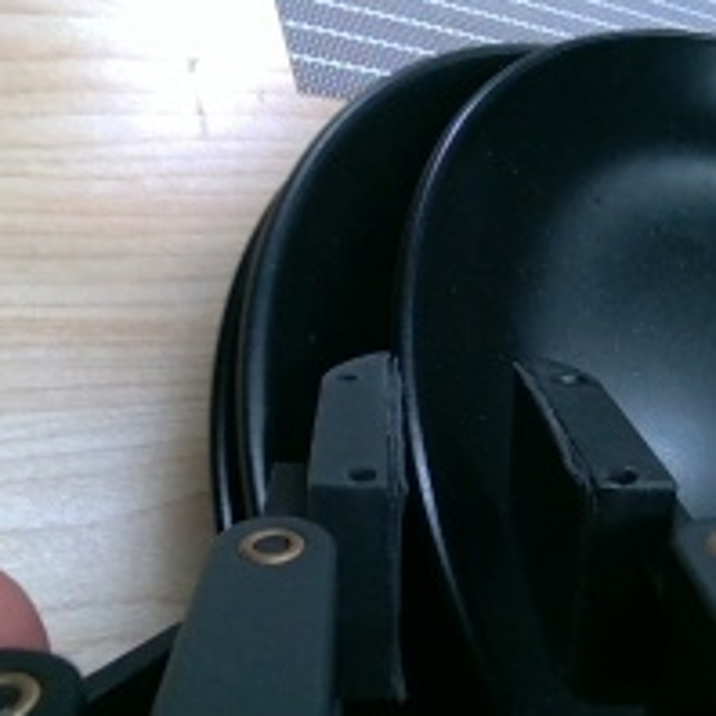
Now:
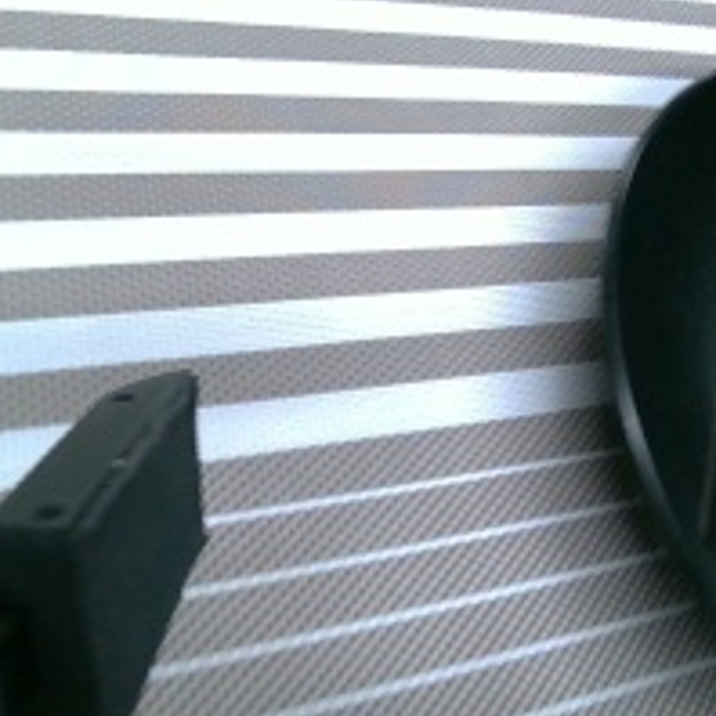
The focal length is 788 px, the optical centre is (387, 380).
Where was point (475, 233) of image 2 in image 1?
out of view
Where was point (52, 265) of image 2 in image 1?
out of view
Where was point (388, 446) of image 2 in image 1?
out of view
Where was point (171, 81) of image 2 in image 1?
out of view
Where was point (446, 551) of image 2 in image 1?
out of view
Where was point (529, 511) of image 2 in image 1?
out of view
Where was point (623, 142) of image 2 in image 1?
out of view
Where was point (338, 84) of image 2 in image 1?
out of view
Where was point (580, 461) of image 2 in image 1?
out of view
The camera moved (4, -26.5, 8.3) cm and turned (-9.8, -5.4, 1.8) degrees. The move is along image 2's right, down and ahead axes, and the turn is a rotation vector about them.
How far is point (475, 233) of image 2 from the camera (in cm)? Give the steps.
Match in image 1: out of view, so can't triangulate
Depth by eye ~ 20.1 cm
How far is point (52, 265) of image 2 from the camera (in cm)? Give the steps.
Match in image 1: out of view, so can't triangulate
Depth by eye ~ 16.3 cm
